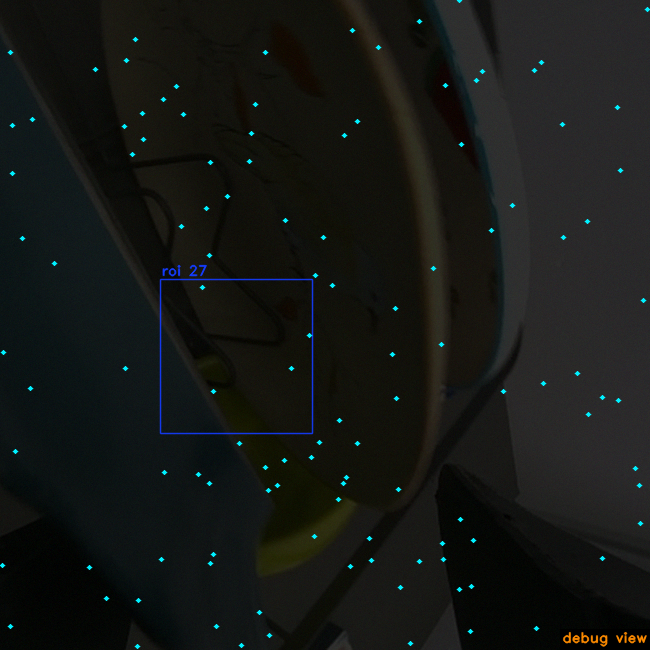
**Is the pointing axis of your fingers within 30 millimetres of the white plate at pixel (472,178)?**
No

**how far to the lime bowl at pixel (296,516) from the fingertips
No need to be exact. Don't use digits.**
One hundred sixteen millimetres

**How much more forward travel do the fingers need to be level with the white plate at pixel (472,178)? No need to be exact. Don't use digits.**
Sixty-eight millimetres

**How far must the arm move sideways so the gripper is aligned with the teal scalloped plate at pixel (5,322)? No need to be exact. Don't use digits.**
Thirty-two millimetres left

